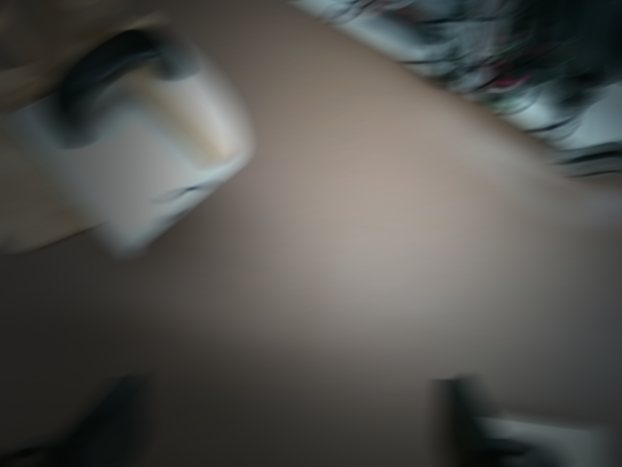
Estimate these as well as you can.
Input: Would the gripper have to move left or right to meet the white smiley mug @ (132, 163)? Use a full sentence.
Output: From the hand's current position, the white smiley mug @ (132, 163) is to the left.
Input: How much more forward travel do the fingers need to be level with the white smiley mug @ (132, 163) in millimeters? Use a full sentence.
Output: To be level with the white smiley mug @ (132, 163), the gripper must still advance 82 mm.
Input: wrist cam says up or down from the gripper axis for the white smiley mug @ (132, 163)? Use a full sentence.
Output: Judging by the wrist camera, the tool tip reaches alignment with the white smiley mug @ (132, 163) by moving up.
